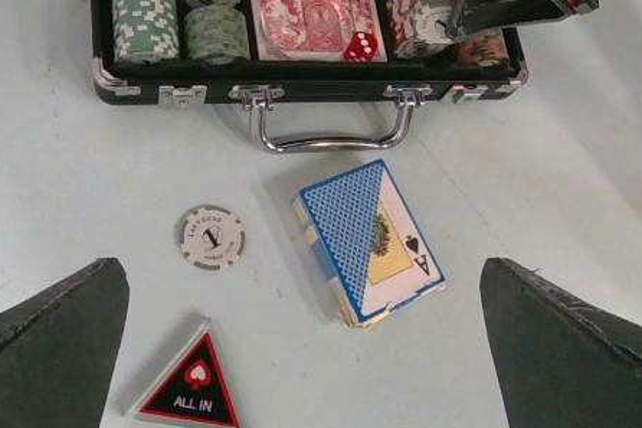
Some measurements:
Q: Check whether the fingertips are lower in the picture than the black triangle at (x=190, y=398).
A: No
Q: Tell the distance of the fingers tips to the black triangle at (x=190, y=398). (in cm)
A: Around 22.4 cm
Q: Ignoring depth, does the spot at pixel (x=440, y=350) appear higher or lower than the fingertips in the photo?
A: Lower
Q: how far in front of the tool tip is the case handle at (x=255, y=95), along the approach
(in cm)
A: Around 21.3 cm
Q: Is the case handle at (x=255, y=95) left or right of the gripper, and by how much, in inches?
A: 1.2 in to the left
